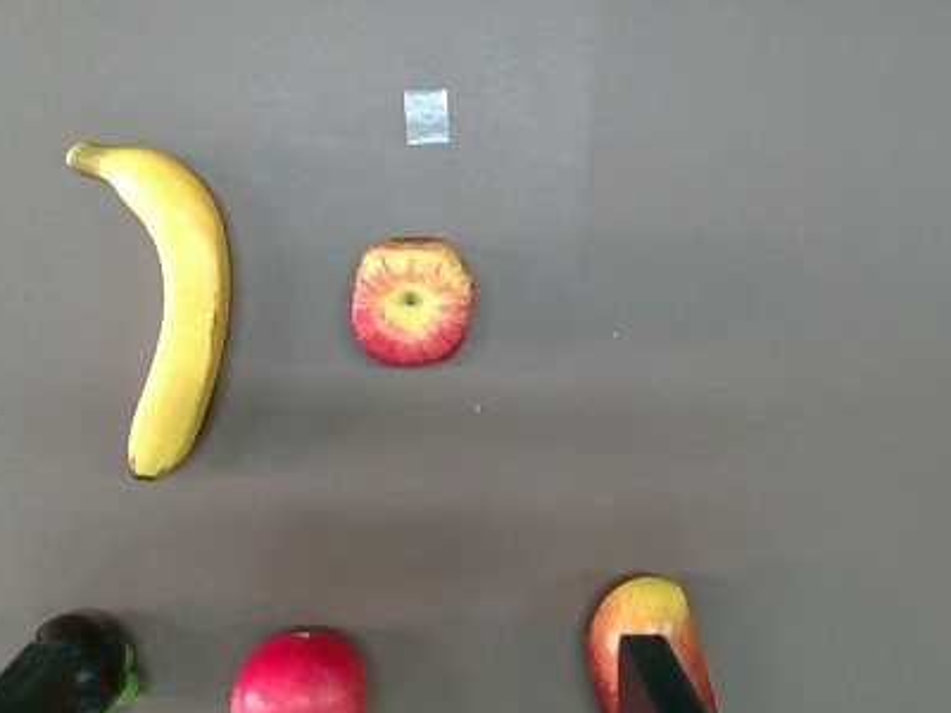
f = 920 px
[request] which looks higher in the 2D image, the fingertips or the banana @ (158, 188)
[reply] The banana @ (158, 188) is higher in the 2D image.
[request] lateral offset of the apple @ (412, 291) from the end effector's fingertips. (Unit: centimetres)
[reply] My estimate is 1.0 centimetres to the right.
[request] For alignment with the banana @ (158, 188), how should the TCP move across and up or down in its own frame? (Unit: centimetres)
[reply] The gripper should go 12.8 centimetres to the left and 9.9 centimetres up.
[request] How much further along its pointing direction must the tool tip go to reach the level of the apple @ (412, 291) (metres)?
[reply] Still 0.309 metres.
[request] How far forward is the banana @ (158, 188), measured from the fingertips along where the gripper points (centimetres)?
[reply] The banana @ (158, 188): 34.4 centimetres.
